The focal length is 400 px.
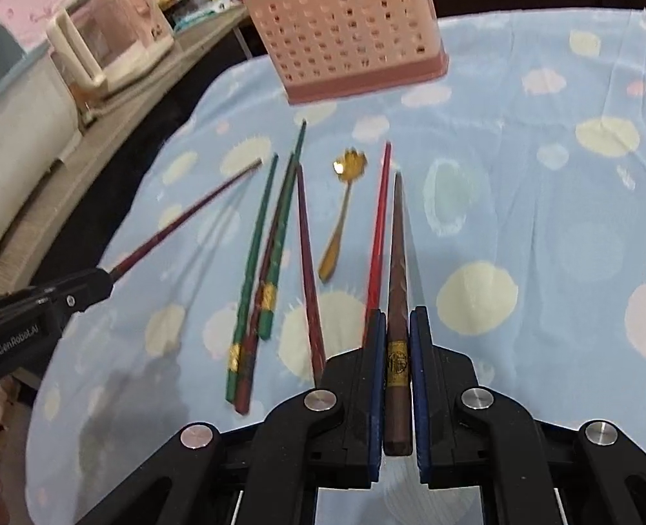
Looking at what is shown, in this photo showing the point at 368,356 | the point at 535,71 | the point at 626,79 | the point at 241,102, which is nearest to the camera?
the point at 368,356

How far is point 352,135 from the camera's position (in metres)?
0.350

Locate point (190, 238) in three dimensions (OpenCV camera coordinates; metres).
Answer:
(-0.125, -0.020, 0.359)

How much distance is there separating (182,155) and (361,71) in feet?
0.807

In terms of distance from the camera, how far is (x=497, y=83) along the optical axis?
31.1cm

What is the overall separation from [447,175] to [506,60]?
0.554 ft

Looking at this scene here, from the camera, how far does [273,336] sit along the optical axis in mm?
256

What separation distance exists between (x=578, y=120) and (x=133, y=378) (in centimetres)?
40.1

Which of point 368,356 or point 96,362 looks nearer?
point 368,356

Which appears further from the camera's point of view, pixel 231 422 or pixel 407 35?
pixel 407 35

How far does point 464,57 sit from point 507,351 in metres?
0.314

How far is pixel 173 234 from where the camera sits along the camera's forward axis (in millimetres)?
376

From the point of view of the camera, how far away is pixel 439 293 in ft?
0.733

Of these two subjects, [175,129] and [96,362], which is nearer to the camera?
[96,362]

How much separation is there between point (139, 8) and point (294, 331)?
812 mm

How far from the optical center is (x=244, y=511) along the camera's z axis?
51 mm

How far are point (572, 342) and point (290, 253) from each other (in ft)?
0.652

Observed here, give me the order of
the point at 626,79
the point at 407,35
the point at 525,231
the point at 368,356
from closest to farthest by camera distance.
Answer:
the point at 368,356 < the point at 525,231 < the point at 626,79 < the point at 407,35

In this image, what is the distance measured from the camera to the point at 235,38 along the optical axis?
2.409ft

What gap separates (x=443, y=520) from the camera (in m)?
0.152

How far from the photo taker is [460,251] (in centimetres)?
23.3

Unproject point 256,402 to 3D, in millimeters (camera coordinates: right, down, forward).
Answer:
(-43, 85, 232)

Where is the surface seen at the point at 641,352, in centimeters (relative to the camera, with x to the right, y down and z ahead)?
(15.2, 5.0, 14.7)
